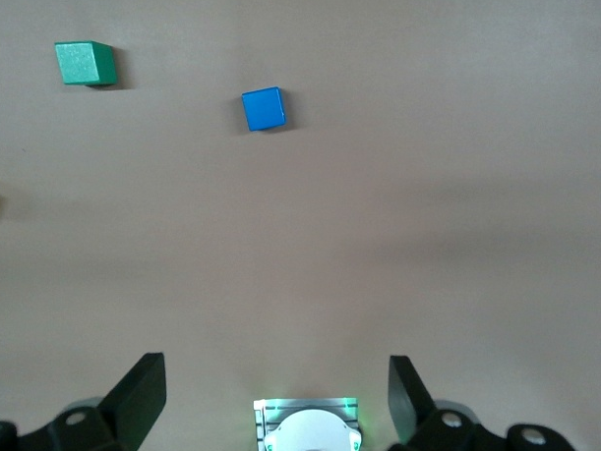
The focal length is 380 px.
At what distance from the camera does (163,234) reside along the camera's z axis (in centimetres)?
61.1

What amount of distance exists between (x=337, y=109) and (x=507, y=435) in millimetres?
504

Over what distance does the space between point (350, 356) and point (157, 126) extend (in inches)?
19.73

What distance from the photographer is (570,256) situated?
62.3 cm

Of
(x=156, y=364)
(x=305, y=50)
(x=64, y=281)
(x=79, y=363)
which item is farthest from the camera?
(x=79, y=363)

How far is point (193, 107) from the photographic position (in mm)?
550

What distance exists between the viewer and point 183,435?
744 millimetres

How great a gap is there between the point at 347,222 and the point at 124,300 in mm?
399

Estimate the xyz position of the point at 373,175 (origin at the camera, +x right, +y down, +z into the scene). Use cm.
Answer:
(11.1, -7.7, 58.1)

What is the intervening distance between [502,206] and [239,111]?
0.43 metres

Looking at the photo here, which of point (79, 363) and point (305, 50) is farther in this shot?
point (79, 363)

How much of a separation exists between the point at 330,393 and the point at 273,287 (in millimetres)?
245

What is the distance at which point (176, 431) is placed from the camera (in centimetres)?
74.1

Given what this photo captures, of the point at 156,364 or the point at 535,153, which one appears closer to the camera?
the point at 156,364

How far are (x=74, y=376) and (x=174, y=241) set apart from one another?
1.121 feet

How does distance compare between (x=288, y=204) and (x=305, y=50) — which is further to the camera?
(x=288, y=204)

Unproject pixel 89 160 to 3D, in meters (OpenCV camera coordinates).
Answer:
(-0.318, -0.098, 0.574)

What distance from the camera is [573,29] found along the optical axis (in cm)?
51.7

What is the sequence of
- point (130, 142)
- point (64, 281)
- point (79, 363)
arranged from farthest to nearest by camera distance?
point (79, 363)
point (64, 281)
point (130, 142)

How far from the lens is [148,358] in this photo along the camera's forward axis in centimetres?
14.6

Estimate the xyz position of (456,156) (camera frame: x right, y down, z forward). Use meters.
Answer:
(0.237, -0.104, 0.572)

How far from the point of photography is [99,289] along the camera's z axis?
25.27 inches

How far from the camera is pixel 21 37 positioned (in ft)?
1.71
